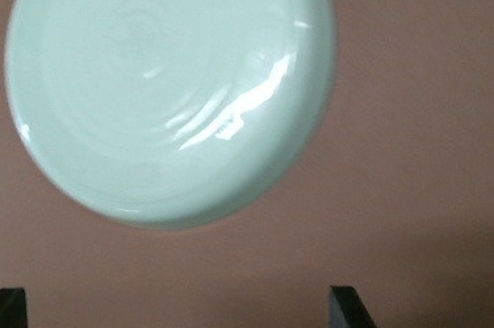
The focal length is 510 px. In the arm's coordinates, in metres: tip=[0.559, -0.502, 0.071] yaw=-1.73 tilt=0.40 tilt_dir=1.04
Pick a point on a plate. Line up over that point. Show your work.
Plate: at (171, 34)
Spot straight below the gripper: (247, 247)
Offset right in the image ≈ -0.025 m
Offset up in the image ≈ 0.096 m
Image right, in the arm's axes = (cos(yaw), sin(yaw)) = (cos(-1.73), sin(-1.73)) = (-0.159, -0.987)
Image up, in the arm's axes = (-sin(yaw), cos(yaw)) = (0.987, -0.159)
Move = offset right × image right + offset up × image up = -0.025 × (-0.159, -0.987) + 0.096 × (0.987, -0.159) = (0.099, 0.009) m
Target = tip + move = (0.559, -0.502) + (0.099, 0.009) = (0.658, -0.493) m
Distance to move = √(0.099² + 0.009²) = 0.099 m
Lined up before moving (within 0.02 m)? 0.099 ≥ 0.02, so no
